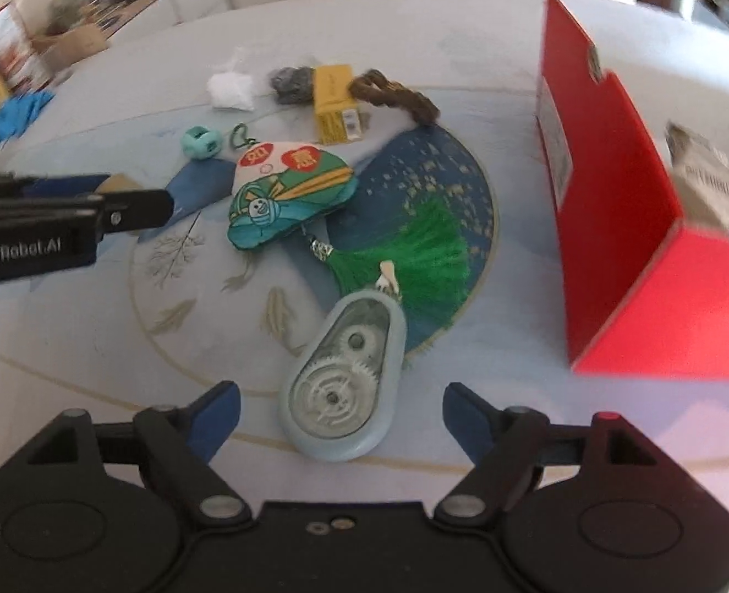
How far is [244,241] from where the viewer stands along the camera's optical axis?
0.22 meters

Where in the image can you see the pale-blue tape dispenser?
[343, 375]

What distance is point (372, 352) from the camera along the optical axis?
0.537ft

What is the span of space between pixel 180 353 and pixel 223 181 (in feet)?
0.45

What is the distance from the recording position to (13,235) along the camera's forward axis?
8.9 cm

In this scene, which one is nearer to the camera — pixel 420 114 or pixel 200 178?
pixel 420 114

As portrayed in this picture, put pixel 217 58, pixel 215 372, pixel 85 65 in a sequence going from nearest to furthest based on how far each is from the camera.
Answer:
1. pixel 215 372
2. pixel 217 58
3. pixel 85 65

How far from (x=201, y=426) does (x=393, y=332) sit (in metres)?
0.09

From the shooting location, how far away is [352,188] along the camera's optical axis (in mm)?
235

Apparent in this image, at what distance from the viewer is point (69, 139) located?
1.287 ft

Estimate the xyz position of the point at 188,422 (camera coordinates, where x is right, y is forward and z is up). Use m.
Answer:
(-0.044, 0.093, -0.032)

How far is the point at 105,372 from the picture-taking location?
21.1cm

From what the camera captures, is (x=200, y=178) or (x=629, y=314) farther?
(x=200, y=178)

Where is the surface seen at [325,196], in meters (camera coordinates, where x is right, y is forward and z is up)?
(-0.022, 0.226, 0.056)

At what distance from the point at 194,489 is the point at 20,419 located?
0.835 feet

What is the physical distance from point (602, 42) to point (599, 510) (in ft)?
0.94

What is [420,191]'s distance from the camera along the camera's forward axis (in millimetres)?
249

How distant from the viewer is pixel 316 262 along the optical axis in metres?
0.23
